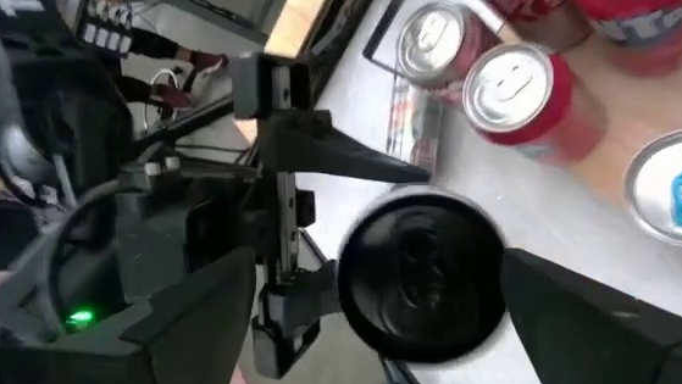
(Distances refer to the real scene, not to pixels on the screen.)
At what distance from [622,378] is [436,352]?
2.27 inches

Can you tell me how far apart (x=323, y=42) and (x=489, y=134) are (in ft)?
1.229

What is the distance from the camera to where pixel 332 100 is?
0.570 metres

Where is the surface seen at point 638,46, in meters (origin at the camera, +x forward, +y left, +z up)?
(0.238, -0.181, 0.088)

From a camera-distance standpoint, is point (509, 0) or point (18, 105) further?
point (509, 0)

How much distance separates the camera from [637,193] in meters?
0.180

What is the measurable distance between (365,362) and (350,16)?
1.248m

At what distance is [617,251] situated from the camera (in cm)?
32.2

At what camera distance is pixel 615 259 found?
323 mm

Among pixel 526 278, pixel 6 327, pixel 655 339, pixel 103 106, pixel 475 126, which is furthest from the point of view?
pixel 475 126

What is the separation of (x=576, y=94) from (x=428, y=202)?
0.548 ft

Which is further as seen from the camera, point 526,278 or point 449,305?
point 449,305

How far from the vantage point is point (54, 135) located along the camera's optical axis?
0.203 m

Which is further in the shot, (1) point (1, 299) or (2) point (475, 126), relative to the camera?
(2) point (475, 126)

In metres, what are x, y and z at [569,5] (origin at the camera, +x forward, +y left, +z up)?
(0.265, -0.154, 0.126)

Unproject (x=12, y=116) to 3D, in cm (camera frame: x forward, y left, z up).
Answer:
(19.7, 16.3, 3.7)

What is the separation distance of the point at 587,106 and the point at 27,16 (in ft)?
1.109

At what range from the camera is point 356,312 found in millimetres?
127

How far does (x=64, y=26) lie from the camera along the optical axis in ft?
0.757

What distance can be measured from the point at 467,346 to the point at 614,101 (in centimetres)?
27.0

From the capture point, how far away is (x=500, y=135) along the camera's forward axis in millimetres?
238

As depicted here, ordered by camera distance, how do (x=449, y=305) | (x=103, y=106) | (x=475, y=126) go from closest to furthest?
(x=449, y=305) < (x=103, y=106) < (x=475, y=126)

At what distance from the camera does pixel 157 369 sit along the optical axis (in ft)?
0.187
